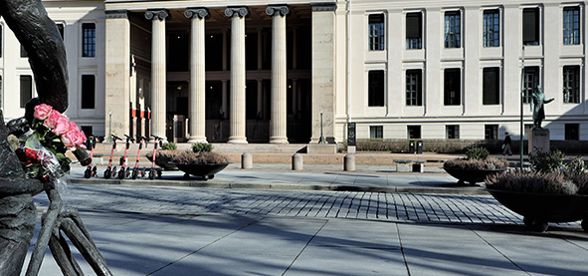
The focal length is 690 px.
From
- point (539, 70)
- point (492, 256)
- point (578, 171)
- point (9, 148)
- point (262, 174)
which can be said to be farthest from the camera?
point (539, 70)

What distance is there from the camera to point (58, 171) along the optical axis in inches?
129

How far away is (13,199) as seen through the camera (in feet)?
10.3

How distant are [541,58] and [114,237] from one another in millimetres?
48088

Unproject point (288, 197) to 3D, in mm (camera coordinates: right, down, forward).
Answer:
(-168, 1435, 17026)

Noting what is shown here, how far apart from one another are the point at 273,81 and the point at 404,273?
4164 cm

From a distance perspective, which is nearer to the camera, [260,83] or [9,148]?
[9,148]

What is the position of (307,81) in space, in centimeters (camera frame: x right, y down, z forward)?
(113, -486, 5864)

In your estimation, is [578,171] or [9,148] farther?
[578,171]

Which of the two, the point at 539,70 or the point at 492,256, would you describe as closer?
the point at 492,256

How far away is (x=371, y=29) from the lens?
177 ft

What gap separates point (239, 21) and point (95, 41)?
15.2 meters

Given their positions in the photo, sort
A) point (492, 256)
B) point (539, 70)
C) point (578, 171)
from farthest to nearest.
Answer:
point (539, 70) → point (578, 171) → point (492, 256)

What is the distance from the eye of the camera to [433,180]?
925 inches

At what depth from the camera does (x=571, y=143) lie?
160ft

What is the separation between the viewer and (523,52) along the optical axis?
52.3m

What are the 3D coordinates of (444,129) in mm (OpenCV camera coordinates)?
(11111, -749, 52564)

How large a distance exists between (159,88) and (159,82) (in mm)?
484

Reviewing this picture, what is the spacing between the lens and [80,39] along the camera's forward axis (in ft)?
184

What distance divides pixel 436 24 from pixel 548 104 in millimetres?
10065

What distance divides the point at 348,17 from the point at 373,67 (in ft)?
14.2

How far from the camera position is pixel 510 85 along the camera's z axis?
5224 cm

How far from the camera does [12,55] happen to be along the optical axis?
5756cm
